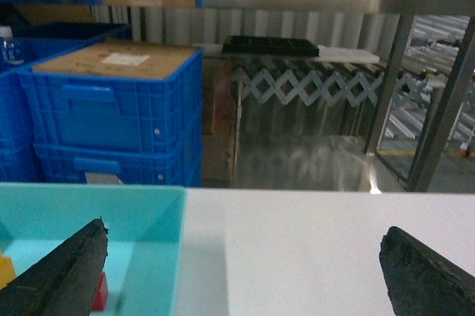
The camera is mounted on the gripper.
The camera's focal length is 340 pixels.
Q: Tell me how far into the scene the crate near (140, 242) sits, measured from the camera.
A: Approximately 51.8 centimeters.
Q: Which way, up or down in the wrist camera picture, should the jaws move so they point straight at the crate near (140, 242)?
A: Down.
Q: Which way should I jog the tool to line it up with the crate near (140, 242), left or right?
A: Left.
